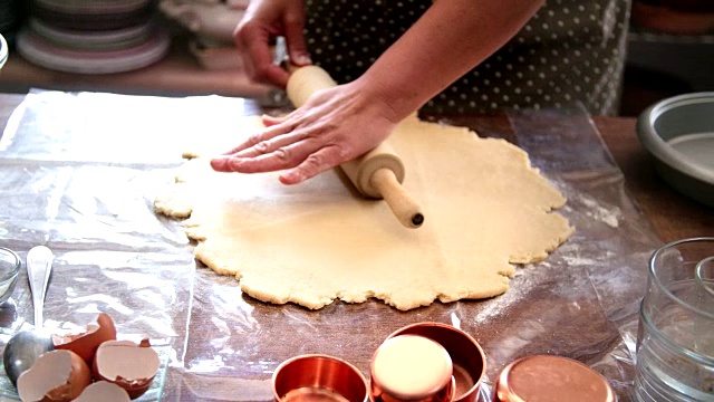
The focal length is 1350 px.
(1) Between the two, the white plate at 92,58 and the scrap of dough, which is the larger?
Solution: The scrap of dough.
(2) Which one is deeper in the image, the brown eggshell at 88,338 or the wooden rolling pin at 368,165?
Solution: The wooden rolling pin.
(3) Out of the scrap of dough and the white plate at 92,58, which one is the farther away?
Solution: The white plate.
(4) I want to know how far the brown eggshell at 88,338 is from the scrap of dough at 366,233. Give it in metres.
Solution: About 0.4 m.
